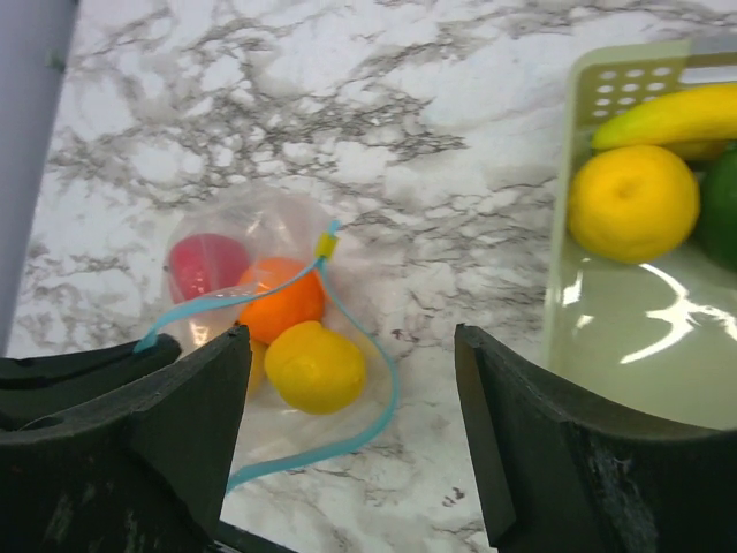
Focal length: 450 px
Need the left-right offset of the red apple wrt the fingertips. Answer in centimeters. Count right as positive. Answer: -13.1
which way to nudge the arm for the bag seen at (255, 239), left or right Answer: left
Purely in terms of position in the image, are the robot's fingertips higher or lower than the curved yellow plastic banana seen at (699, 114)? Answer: lower
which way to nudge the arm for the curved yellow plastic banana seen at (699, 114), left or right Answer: right
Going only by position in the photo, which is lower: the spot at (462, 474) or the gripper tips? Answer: the spot at (462, 474)
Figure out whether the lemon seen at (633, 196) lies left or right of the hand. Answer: right
